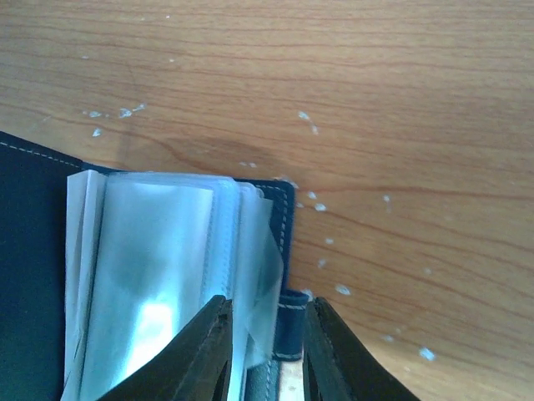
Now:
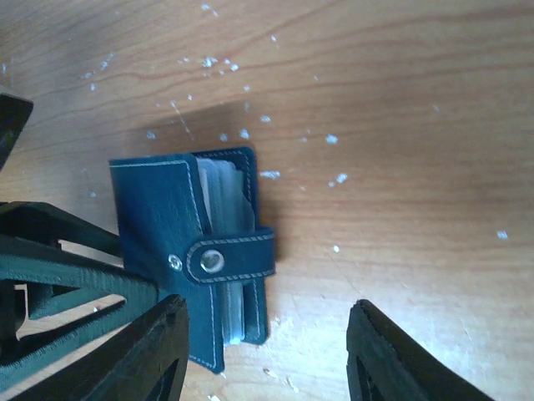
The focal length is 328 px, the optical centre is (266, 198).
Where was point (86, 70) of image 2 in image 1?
[94, 107]
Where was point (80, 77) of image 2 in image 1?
[81, 111]
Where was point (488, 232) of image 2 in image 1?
out of view
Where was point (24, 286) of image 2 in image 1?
out of view
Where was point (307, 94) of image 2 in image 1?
[410, 286]
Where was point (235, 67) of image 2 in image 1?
[322, 207]
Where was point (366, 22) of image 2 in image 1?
[512, 236]
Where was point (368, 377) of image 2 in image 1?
on the gripper
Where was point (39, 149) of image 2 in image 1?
out of view
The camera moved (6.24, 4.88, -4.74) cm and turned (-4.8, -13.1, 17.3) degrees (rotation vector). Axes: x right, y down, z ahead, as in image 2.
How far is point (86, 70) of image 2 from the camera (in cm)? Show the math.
Same point in image 1: (94, 107)
Lens distortion: small
Corrected for the turn = (94, 107) rotated by (4.8, 13.1, -17.3) degrees = (156, 128)
Disparity in x = 156 - 86 = 70 px
Pixels from centre = 156 - 266 = -110 px
Depth = (focal length · move right - pixels from centre · move ahead) / disparity = (328 · 6.24 - (-110) · (-4.74)) / 70 = (2046.72 - 521.4) / 70 = 1525.32 / 70 = 21.8 cm
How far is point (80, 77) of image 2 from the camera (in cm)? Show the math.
Same point in image 1: (81, 111)
Lens distortion: small
Corrected for the turn = (81, 111) rotated by (4.8, 13.1, -17.3) degrees = (147, 136)
Disparity in x = 147 - 80 = 67 px
Pixels from centre = 147 - 266 = -119 px
Depth = (focal length · move right - pixels from centre · move ahead) / disparity = (328 · 6.24 - (-119) · (-4.74)) / 67 = (2046.72 - 564.06) / 67 = 1482.66 / 67 = 22.1 cm
